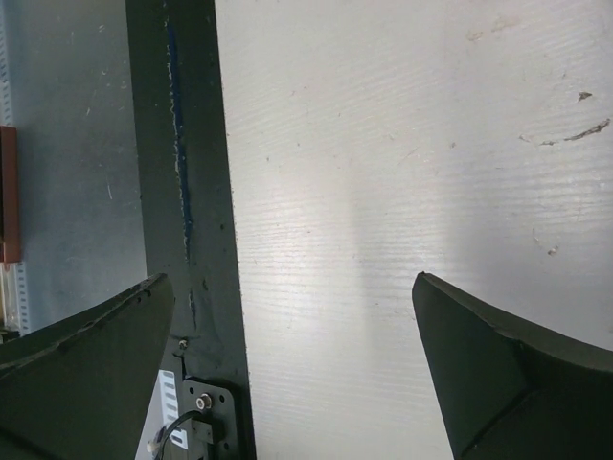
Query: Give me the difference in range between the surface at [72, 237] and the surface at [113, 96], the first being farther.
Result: 73 mm
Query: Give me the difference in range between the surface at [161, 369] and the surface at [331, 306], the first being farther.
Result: 123 mm
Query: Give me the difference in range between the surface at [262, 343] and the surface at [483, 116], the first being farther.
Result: 101 mm
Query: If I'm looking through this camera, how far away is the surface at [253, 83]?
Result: 306 mm
